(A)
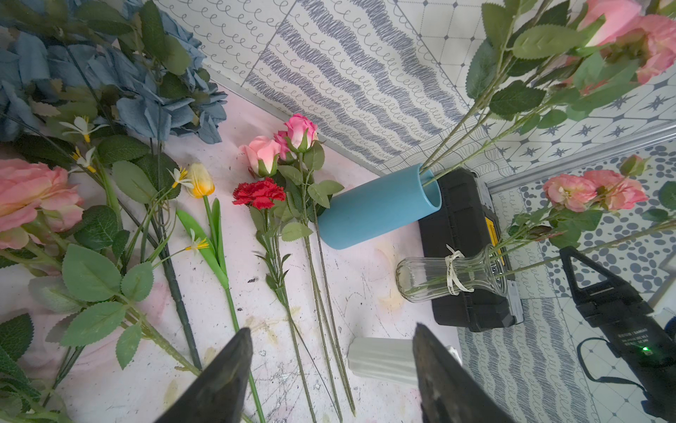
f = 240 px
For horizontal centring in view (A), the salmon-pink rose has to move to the right.
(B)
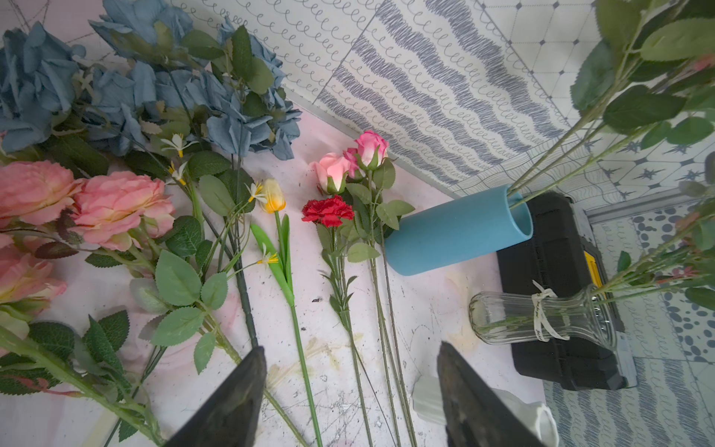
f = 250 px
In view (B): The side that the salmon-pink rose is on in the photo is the left.
